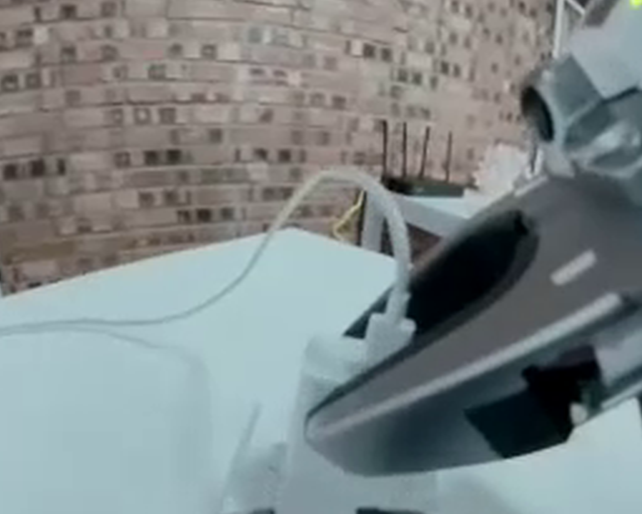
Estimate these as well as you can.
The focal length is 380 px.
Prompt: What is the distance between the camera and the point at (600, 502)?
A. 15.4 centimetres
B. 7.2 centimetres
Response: A

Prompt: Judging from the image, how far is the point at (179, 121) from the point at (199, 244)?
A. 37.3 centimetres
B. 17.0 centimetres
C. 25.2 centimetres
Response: A

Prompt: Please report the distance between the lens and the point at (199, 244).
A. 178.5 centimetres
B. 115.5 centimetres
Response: B

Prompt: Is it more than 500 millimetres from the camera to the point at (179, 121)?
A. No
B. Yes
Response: B

